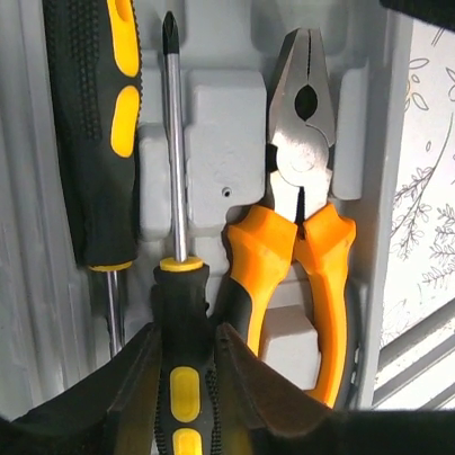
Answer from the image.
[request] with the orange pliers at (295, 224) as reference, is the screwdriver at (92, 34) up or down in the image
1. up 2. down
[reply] 1. up
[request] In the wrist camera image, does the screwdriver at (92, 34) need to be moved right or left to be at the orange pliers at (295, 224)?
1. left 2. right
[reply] 2. right
